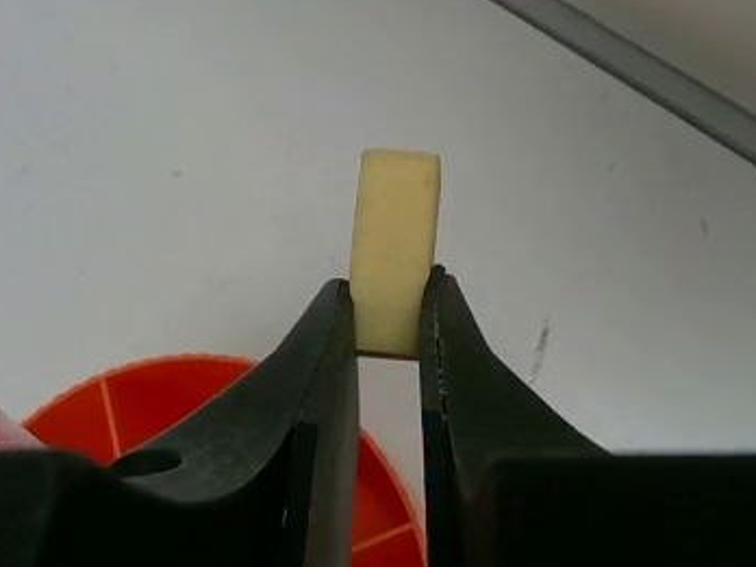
**Question:** Give your best guess for how wide the blocky yellowish eraser at pixel column 400, row 181 is. Answer in centimeters.
**Answer:** 1.3 centimetres

**Question:** Next: overall length of the blocky yellowish eraser at pixel column 400, row 181.
A: 3.2 centimetres B: 14.3 centimetres C: 6.8 centimetres
**Answer:** A

